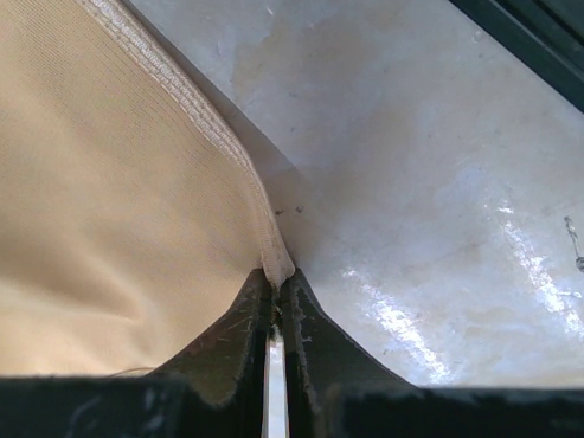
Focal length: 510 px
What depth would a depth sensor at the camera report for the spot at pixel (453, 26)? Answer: roughly 9.9 cm
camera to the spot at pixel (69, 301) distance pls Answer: roughly 16.8 cm
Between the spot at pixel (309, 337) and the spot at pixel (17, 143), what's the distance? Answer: roughly 9.4 cm
